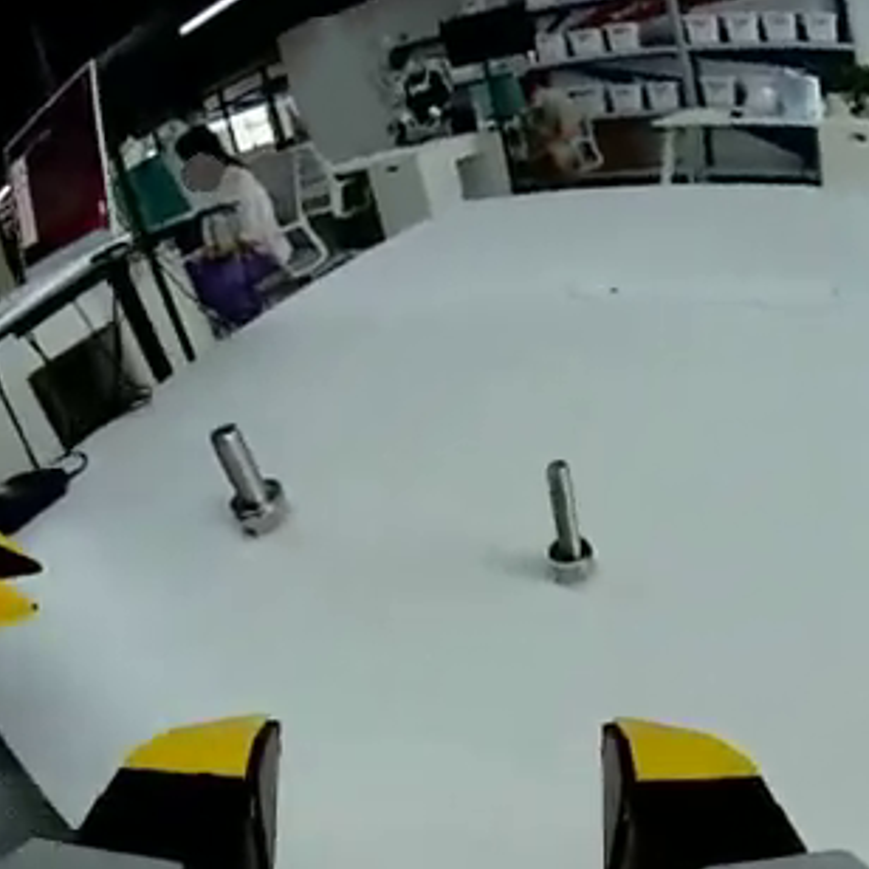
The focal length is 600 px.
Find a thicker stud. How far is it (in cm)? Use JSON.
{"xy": [244, 478], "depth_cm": 35.0}
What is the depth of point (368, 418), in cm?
45.2
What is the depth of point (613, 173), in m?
4.551
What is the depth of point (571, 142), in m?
4.251
